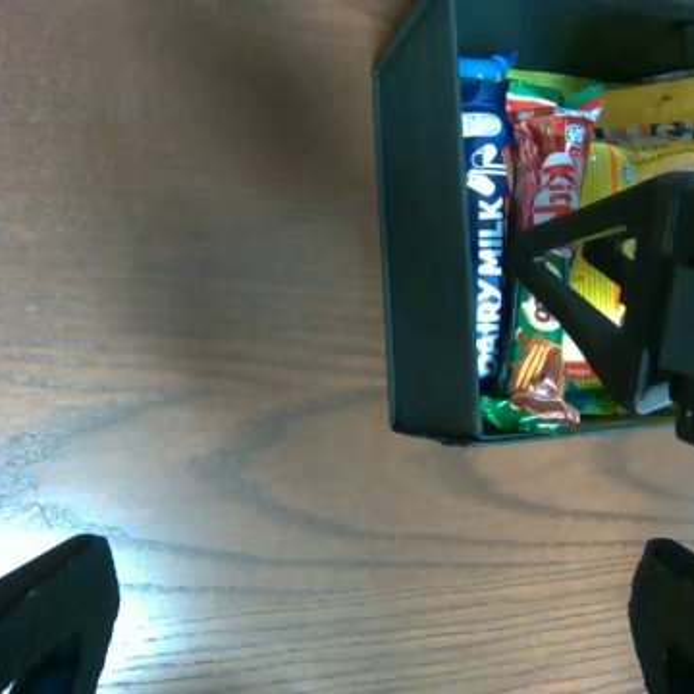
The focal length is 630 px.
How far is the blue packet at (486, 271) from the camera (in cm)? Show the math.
True size ≈ 14.7 cm
Endpoints: (486, 58), (486, 392)
Apparent size = 392 − 58 = 334 px
Distance = focal length × true size / apparent size = 630 × 14.7 / 334 = 27.7 cm
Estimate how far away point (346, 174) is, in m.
0.31
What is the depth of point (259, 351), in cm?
28.6
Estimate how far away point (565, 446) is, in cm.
33.5
